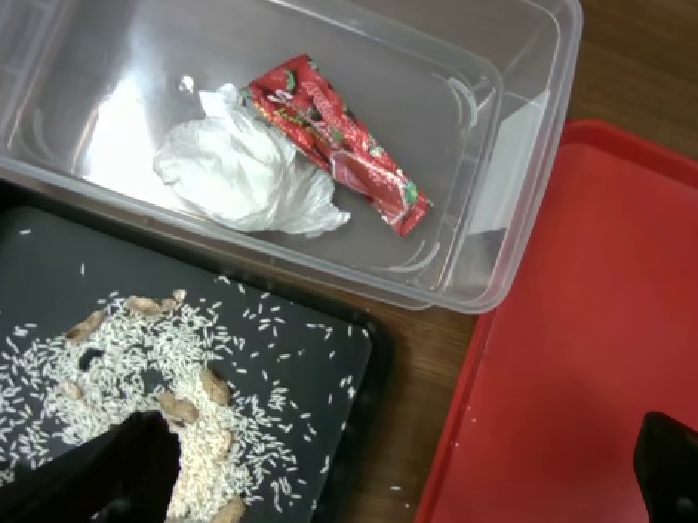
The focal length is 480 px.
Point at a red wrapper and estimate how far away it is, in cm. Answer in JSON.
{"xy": [347, 141], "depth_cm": 31.8}
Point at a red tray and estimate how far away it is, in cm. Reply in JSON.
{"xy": [629, 326], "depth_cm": 35.8}
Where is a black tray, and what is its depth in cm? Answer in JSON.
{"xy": [303, 387], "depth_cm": 31.6}
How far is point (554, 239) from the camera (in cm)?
35.3
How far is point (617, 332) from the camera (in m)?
0.356
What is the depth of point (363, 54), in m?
0.340
